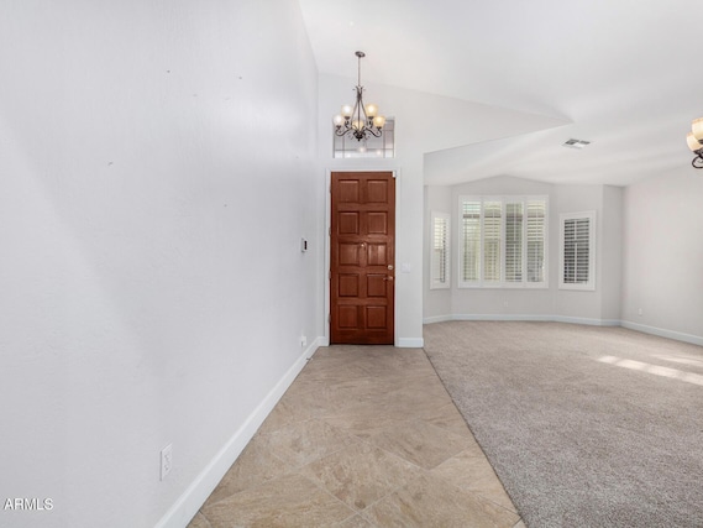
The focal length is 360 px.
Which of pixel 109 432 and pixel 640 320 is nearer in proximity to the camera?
pixel 109 432

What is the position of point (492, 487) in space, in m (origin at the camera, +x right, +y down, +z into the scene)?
(0.75, 1.19, 1.92)

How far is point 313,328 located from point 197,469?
3.05 meters

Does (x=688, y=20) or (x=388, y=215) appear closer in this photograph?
(x=688, y=20)

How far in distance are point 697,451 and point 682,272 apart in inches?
194

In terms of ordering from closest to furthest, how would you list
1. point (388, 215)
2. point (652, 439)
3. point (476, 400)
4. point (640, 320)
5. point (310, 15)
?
point (652, 439) → point (476, 400) → point (310, 15) → point (388, 215) → point (640, 320)

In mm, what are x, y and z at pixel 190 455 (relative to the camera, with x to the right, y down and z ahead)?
(-743, 889, 1706)

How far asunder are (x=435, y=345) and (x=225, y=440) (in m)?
3.79

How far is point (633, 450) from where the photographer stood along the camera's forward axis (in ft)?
7.54

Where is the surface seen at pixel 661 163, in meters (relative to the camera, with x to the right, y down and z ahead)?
(5.07, -1.63, 5.80)

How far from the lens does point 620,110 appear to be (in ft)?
13.8

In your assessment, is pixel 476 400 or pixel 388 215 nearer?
pixel 476 400

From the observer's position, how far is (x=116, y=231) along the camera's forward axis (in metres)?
1.24

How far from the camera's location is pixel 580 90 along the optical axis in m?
3.98

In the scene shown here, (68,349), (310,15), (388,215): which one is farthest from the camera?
(388,215)

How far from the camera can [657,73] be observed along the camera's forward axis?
11.4 feet

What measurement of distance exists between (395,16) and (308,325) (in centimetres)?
348

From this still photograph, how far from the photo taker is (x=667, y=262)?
6126mm

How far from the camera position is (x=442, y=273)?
24.8ft

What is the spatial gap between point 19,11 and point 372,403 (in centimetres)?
299

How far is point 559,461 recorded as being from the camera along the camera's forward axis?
216cm

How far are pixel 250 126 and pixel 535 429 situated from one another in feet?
9.61

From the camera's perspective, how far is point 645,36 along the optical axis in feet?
10.1
